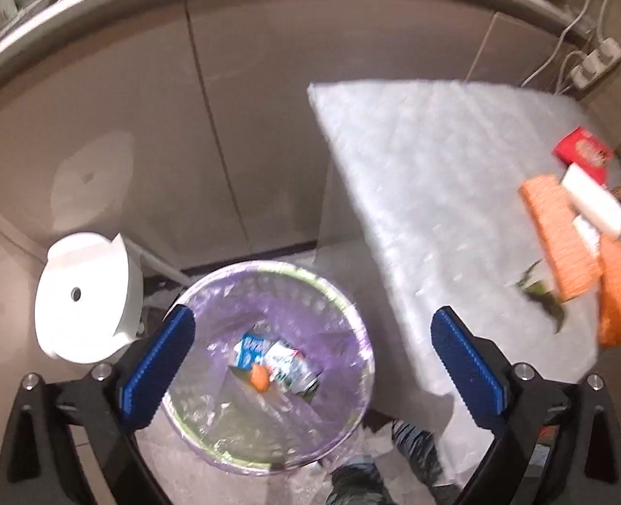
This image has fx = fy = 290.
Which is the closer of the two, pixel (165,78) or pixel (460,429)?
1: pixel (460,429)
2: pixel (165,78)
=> 1
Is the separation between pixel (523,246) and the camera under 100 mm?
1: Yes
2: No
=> 2
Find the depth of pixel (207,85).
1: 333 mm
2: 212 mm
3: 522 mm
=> 1
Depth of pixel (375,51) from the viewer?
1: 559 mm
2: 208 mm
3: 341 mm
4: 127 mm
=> 3
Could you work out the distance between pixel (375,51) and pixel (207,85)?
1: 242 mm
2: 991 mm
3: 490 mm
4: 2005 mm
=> 1
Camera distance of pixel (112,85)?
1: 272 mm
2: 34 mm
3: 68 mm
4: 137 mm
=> 1
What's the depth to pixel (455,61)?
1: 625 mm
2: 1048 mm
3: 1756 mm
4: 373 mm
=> 4
